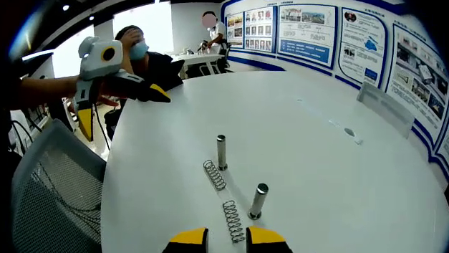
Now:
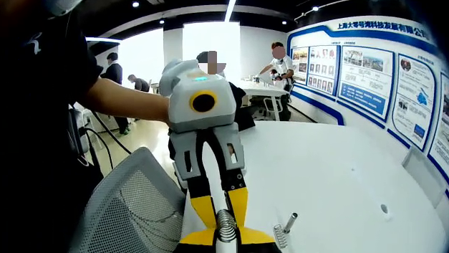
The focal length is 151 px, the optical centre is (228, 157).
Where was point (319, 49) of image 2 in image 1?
[254, 12]
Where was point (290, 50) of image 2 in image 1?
[224, 18]
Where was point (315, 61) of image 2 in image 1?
[251, 24]
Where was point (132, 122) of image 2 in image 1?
[77, 128]
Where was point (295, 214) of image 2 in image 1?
[222, 136]
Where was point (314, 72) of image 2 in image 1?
[251, 34]
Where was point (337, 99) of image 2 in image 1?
[277, 55]
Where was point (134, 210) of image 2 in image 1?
[53, 187]
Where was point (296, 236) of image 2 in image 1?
[239, 171]
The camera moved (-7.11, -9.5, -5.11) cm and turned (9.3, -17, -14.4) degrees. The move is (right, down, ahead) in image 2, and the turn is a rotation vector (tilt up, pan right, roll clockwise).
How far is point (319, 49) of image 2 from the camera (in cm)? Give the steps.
Match in image 1: (254, 12)
Lens distortion: too large to triangulate
Estimated depth ≈ 223.4 cm
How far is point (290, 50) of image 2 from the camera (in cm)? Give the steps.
Match in image 1: (224, 18)
Lens distortion: too large to triangulate
Estimated depth ≈ 346.6 cm
